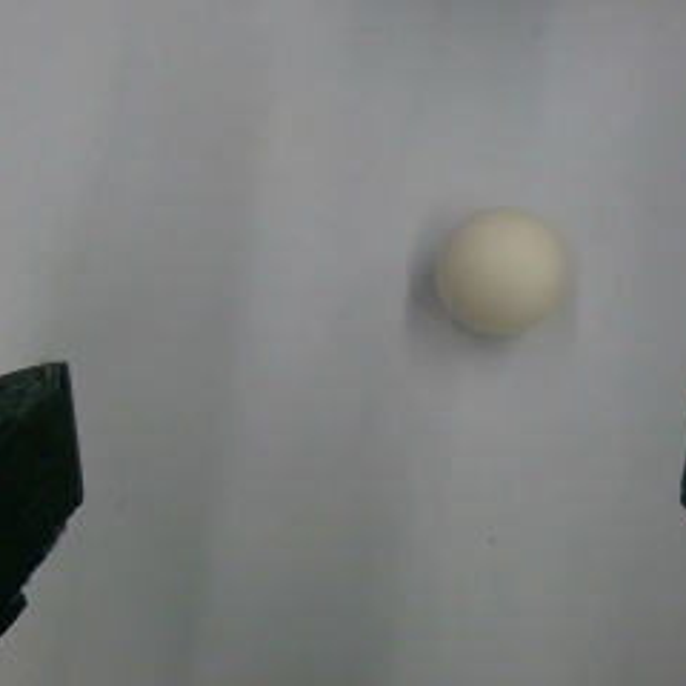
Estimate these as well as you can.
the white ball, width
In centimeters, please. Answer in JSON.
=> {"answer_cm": 3.8}
